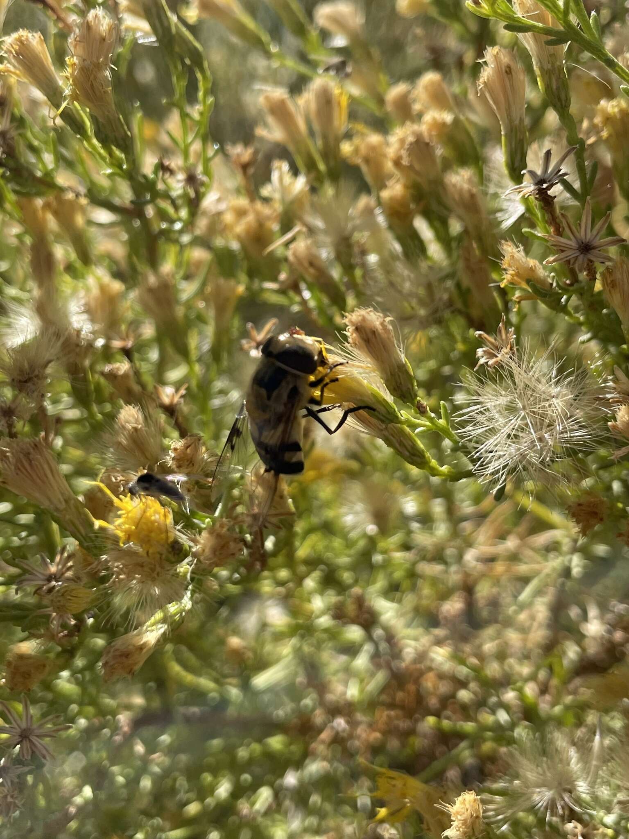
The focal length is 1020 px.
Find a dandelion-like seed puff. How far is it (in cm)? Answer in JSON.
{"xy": [530, 418], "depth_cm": 7.4}
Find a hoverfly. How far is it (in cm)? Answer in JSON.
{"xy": [285, 404], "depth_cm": 8.0}
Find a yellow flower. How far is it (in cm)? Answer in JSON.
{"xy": [143, 522], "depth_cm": 7.3}
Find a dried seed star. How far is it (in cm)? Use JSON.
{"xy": [544, 175], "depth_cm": 7.1}
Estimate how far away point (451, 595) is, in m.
0.111
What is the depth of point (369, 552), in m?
0.099
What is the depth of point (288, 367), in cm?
7.9
